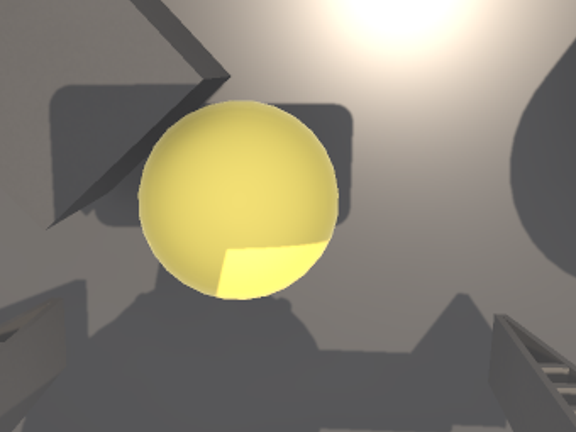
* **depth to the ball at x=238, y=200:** 106 millimeters
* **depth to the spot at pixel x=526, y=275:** 150 millimeters
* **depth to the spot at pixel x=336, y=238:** 151 millimeters
